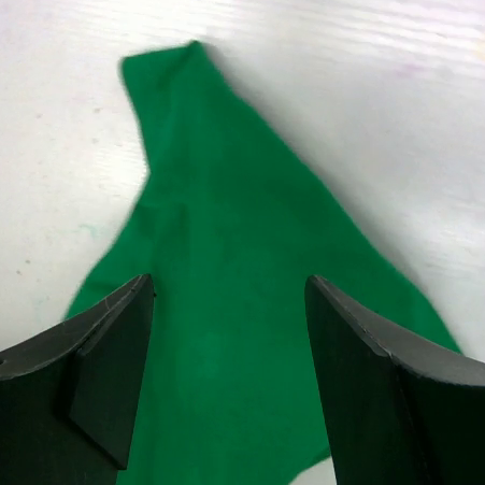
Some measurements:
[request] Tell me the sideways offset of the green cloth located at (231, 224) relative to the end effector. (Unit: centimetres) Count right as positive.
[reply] 0.1
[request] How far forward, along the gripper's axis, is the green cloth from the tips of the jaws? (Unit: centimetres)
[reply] 8.3
